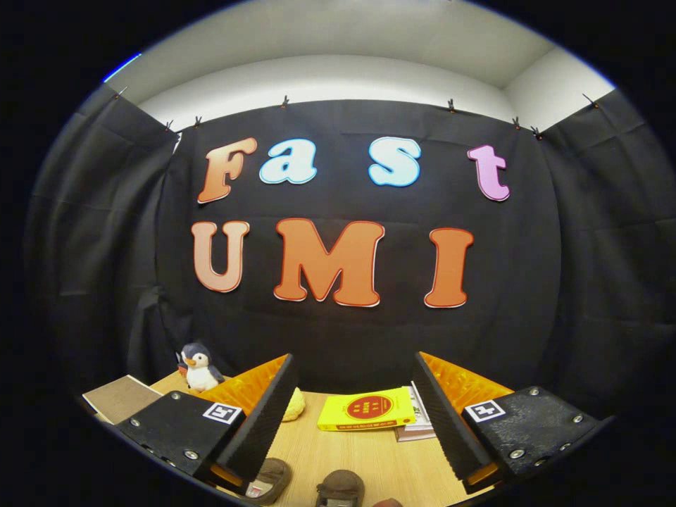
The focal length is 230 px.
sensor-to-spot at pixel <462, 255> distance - 77.9 cm.
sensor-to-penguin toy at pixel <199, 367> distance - 58.3 cm.
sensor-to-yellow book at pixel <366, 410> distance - 51.2 cm.
